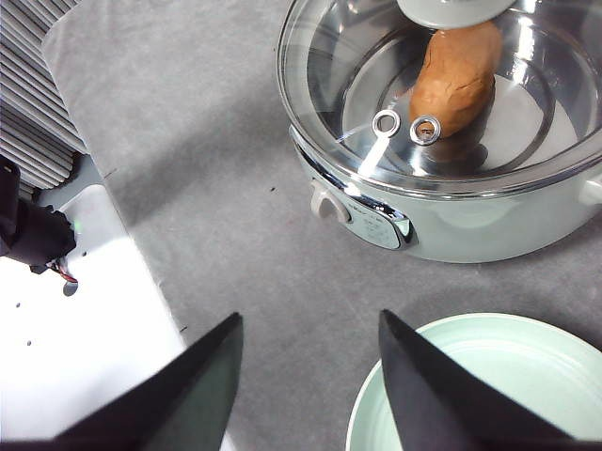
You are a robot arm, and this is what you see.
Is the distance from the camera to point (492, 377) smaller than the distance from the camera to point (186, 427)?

no

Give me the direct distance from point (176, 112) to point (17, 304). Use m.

about 0.277 m

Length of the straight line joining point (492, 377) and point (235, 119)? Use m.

about 0.350 m

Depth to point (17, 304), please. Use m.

about 0.469 m

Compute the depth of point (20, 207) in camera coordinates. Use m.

about 0.424 m

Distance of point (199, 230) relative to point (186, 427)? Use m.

about 0.364 m

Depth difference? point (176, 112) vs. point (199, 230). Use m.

about 0.069 m

